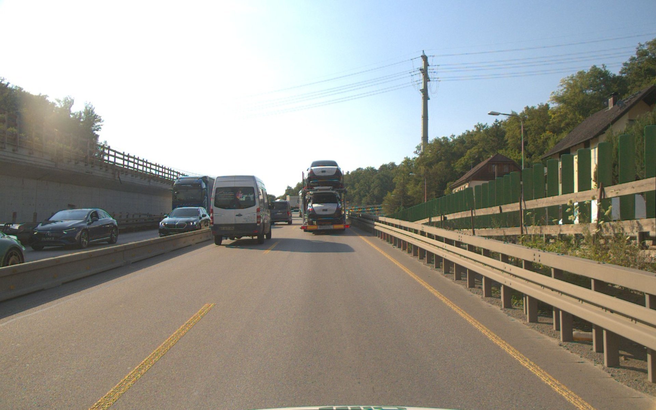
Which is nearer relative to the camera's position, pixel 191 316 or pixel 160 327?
pixel 160 327

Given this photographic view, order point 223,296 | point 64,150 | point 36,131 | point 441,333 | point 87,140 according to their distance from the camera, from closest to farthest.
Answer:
point 441,333 → point 223,296 → point 36,131 → point 64,150 → point 87,140

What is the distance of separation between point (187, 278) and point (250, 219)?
909 cm

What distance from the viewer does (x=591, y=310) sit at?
555cm

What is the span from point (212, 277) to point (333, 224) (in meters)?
18.2

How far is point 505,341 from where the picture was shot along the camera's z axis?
20.5ft

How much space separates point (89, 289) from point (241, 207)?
1061 cm

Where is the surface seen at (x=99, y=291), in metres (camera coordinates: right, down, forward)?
(-4.18, 1.52, 9.84)

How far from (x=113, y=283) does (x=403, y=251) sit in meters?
9.45

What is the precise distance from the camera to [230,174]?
2093 cm

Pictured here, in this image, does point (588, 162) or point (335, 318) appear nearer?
point (335, 318)

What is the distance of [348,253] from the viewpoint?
56.6ft

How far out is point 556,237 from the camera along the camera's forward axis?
423 inches

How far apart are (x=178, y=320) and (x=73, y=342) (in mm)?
1471

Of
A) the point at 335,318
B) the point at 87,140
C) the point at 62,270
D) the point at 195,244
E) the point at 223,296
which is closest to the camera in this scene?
the point at 335,318

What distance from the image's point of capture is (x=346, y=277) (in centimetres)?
1154

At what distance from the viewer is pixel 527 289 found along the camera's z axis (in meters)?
7.24

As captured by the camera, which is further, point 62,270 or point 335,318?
point 62,270

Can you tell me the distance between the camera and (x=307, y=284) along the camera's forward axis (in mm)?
10615

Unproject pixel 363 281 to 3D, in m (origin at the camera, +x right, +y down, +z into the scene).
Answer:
(0.59, 1.51, 10.99)

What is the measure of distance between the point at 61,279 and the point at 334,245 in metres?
11.1

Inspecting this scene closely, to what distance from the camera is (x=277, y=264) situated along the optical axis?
14.2 meters

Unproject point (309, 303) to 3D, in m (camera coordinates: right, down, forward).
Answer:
(-0.38, 1.51, 8.62)
